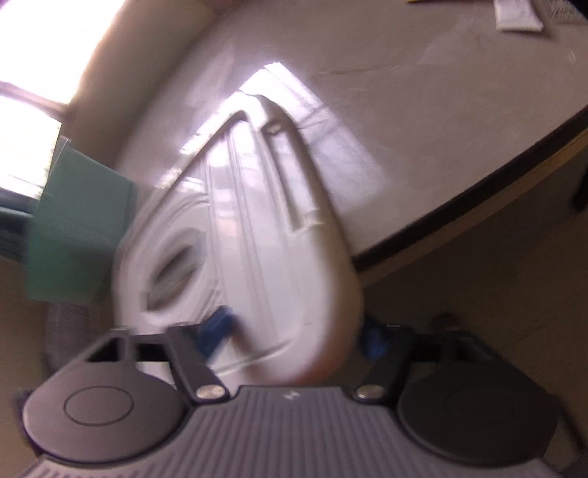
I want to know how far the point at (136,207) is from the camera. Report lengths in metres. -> Its depth is about 0.382 metres.
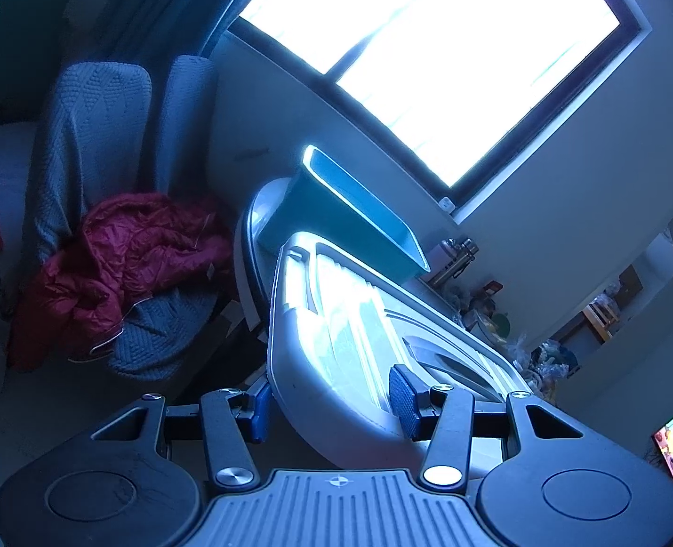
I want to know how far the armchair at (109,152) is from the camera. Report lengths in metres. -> Its depth is about 0.619 metres.
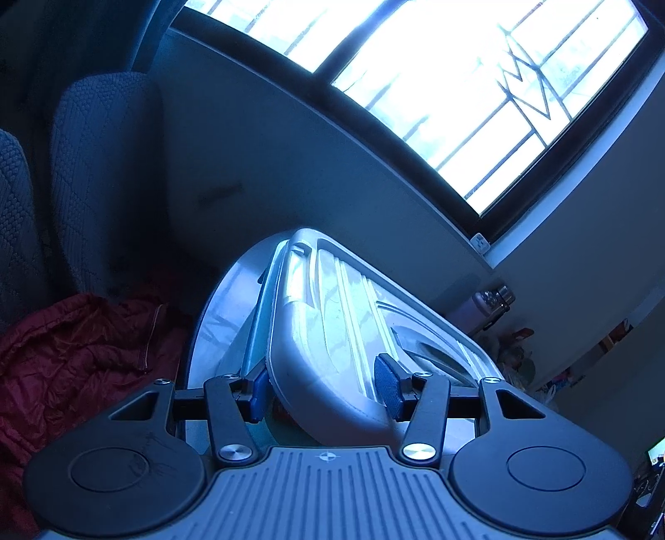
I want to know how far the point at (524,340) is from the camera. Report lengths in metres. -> Its depth is about 1.004 metres.
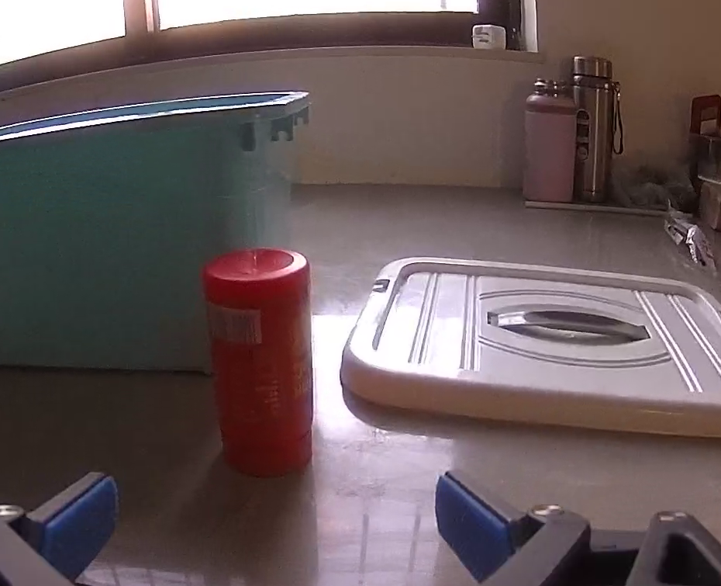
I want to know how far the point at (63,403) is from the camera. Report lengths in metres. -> Its depth is about 0.328 metres.
